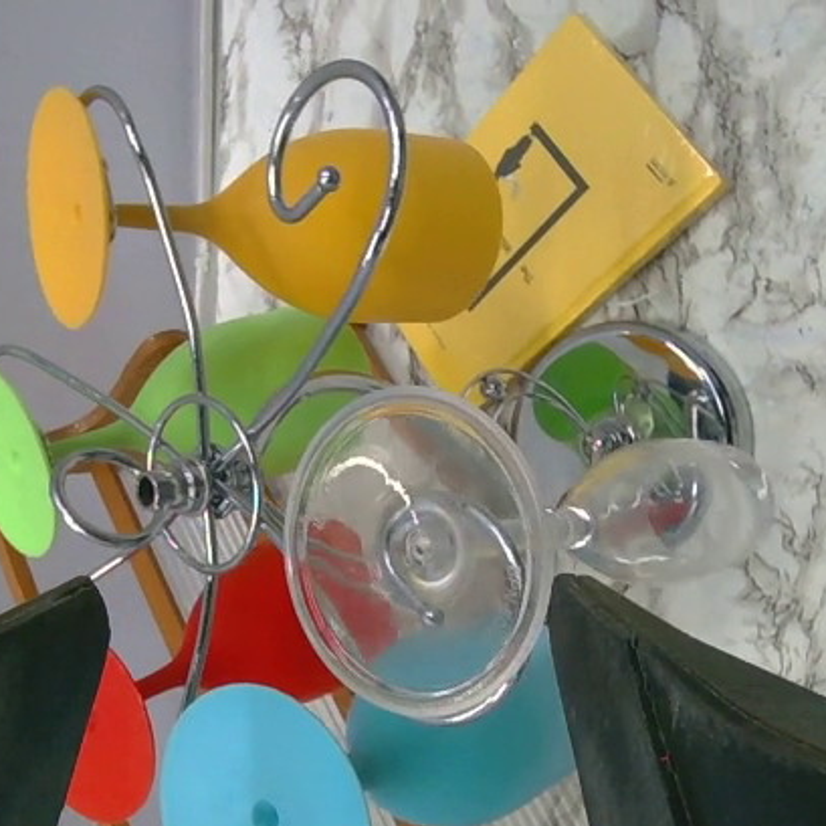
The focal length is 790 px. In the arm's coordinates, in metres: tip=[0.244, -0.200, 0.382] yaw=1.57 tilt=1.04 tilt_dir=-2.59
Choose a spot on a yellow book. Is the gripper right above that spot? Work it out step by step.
Yellow book: at (602, 176)
Where the gripper would land: (438, 572)
Gap right in the image ~ -0.107 m (as if seen from straight overhead; perspective puts the point's pixel right of the landing spot)
Gap up in the image ~ 0.190 m
Image right, in the arm's axes = (cos(yaw), sin(yaw)) = (cos(1.57), sin(1.57)) = (0.001, 1.000)
Image up, in the arm's axes = (-sin(yaw), cos(yaw)) = (-1.000, 0.001)
Move = gap right * image right + gap up * image up = -0.107 * (0.001, 1.000) + 0.190 * (-1.000, 0.001) = (-0.190, -0.107) m
Target = tip + move = (0.244, -0.200) + (-0.190, -0.107) = (0.054, -0.307) m
Length of the move = sqrt((-0.190)**2 + (-0.107)**2) = 0.218 m
Lined up (within 0.02 m)? 0.218 >= 0.02, so no
